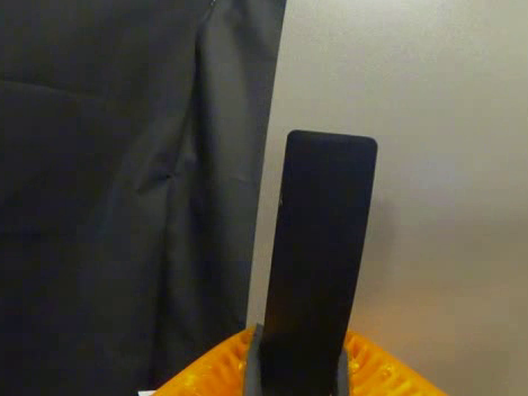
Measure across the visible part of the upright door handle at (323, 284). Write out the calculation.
Actual size ≈ 2.9 cm
Endpoints: (269, 277), (356, 289)
Size in the image = sqrt((356 - 269)^2 + (289 - 277)^2) = 88 px
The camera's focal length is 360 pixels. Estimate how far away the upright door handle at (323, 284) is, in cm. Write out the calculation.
Depth = focal length * actual size / size in the image = 360 * 2.9 / 88 = 11.9 cm
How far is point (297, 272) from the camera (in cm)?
11.5
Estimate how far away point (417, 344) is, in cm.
14.0
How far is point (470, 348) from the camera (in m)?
0.129
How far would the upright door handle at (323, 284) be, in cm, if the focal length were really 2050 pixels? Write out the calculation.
Depth = focal length * actual size / size in the image = 2050 * 2.9 / 88 = 67.6 cm
